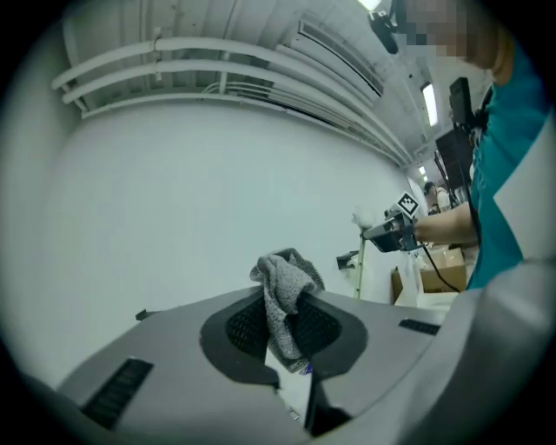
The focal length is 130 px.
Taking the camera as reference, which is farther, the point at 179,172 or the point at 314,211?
the point at 314,211

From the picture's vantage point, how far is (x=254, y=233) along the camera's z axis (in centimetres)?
69.5

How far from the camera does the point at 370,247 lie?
1082mm

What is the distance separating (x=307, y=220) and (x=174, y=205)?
30.71 inches

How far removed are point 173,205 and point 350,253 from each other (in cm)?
112.1

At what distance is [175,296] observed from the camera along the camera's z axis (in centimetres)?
43.9

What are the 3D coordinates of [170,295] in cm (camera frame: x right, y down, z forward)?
(-47.3, 33.3, 43.1)

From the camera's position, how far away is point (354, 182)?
4.169ft

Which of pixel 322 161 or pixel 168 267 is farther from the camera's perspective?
pixel 322 161

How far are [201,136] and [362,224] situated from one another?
3.347 feet

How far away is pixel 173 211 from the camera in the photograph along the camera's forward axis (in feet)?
1.76

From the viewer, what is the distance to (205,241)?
57.3 centimetres

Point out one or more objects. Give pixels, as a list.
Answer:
- bunched grey cloth (283,291)

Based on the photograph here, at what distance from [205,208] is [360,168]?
69.65 inches

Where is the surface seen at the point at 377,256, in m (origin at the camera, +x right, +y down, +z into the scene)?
(0.982, 0.365, 1.099)

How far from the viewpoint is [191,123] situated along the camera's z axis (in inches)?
27.56

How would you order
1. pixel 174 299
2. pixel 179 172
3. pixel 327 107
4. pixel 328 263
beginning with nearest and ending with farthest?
1. pixel 174 299
2. pixel 179 172
3. pixel 328 263
4. pixel 327 107

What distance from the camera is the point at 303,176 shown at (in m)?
0.98
